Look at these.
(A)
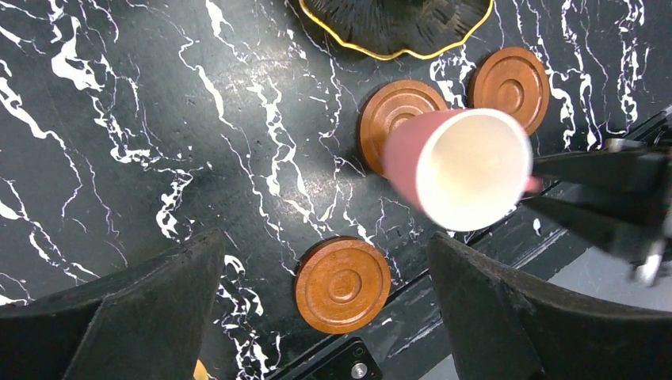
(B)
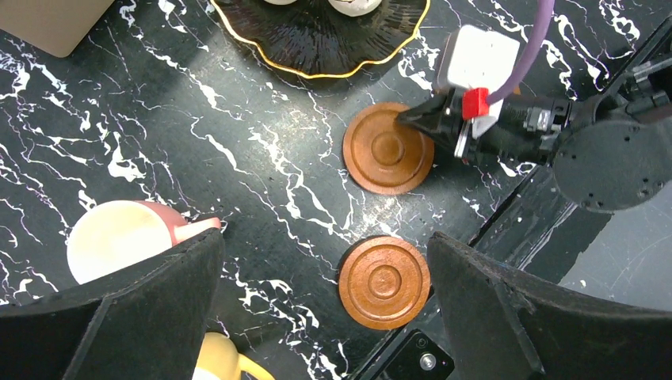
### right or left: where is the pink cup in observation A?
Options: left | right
right

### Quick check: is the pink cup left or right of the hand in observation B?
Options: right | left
left

